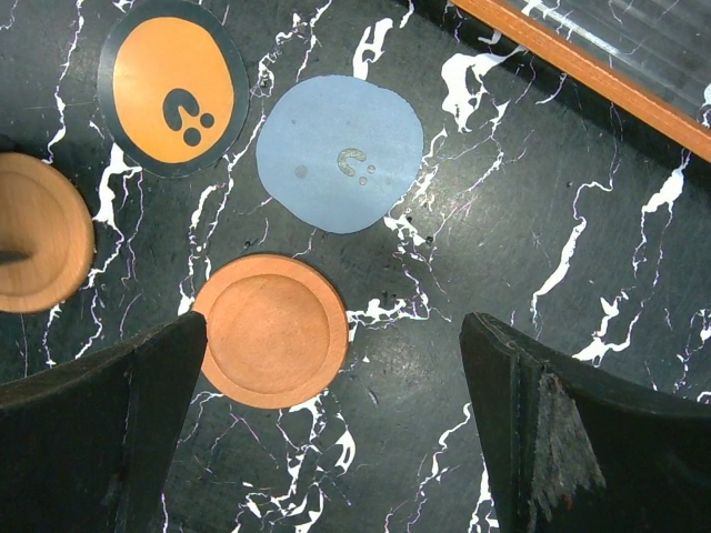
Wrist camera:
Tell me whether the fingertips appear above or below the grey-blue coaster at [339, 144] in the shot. In the shot, the fingertips are below the grey-blue coaster at [339, 144].
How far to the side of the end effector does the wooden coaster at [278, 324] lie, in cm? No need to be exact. Probably 3 centimeters to the left.
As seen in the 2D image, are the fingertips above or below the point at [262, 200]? The fingertips appear below the point at [262, 200] in the 2D image.
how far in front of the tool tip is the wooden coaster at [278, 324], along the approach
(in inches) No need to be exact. 2 inches more.
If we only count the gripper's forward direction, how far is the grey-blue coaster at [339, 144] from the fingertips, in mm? 120 millimeters forward.
